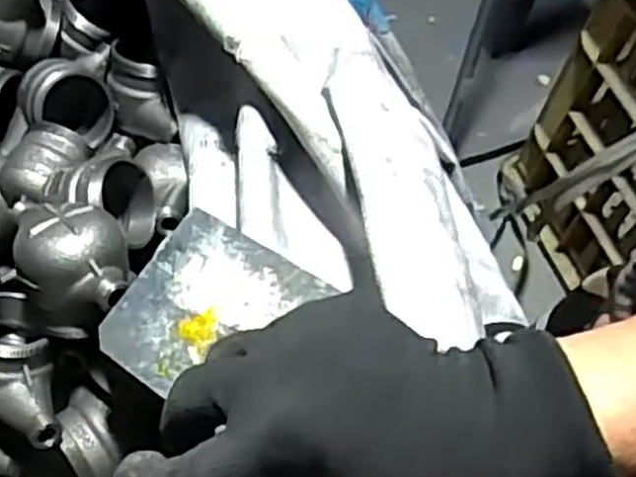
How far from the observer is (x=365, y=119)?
562mm

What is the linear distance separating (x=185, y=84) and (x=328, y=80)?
0.202 m

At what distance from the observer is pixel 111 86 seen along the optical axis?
776 millimetres

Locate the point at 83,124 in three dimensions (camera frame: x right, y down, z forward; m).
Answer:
(-0.247, -0.117, 0.810)

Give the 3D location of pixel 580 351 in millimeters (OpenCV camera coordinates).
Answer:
(90, 41, 294)

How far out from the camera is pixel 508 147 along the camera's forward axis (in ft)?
3.318

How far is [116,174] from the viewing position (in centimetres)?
66.4

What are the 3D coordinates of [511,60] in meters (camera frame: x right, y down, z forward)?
(0.228, -0.214, 1.077)

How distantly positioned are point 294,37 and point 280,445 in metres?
0.418

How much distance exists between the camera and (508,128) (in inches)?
40.35

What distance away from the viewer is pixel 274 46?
0.597 meters

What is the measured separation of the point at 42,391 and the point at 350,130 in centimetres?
29.6

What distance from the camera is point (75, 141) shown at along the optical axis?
0.731 m

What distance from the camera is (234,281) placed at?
516mm

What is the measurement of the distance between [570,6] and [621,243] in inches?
17.39

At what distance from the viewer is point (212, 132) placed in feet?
2.243

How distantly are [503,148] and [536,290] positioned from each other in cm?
18.6
